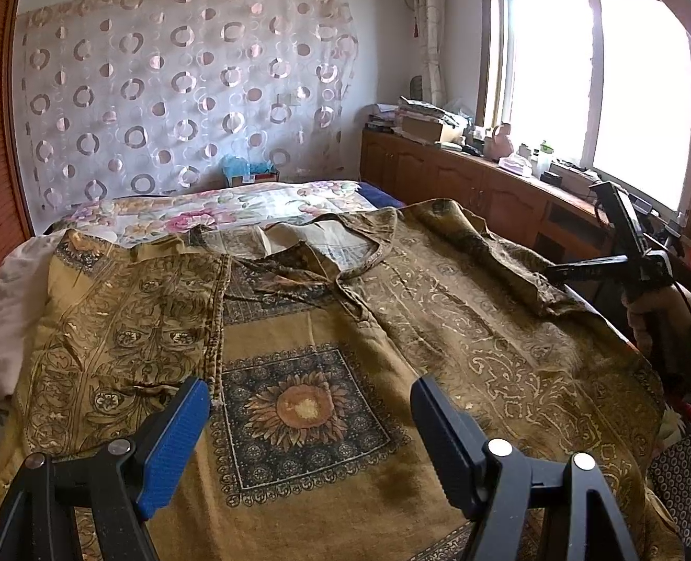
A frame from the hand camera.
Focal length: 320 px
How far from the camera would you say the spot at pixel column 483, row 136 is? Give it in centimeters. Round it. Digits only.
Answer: 165
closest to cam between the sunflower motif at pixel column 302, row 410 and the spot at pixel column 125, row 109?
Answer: sunflower motif at pixel column 302, row 410
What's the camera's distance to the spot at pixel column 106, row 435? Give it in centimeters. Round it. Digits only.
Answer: 13
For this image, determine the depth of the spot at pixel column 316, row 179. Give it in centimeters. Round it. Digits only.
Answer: 214
